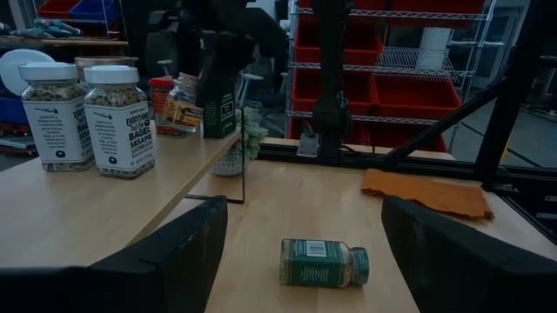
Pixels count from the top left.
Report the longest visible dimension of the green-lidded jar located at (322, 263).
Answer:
Roughly 4.1 in.
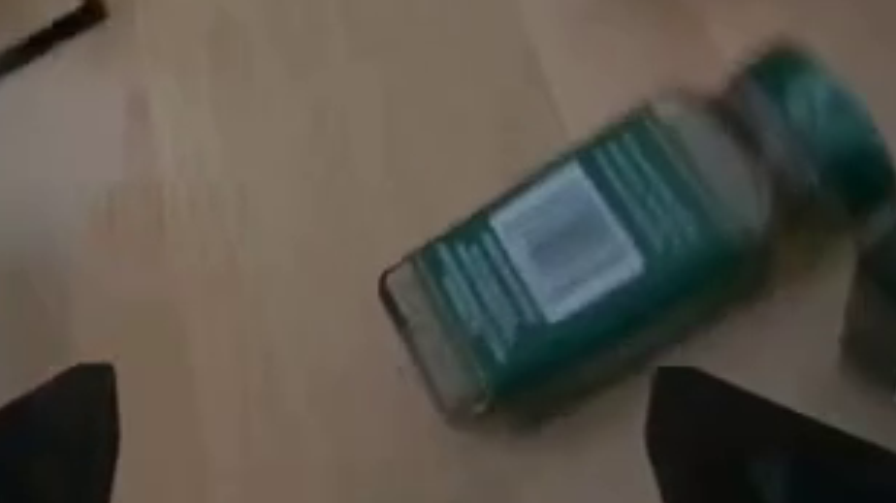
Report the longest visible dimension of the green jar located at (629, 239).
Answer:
Roughly 4.1 in.
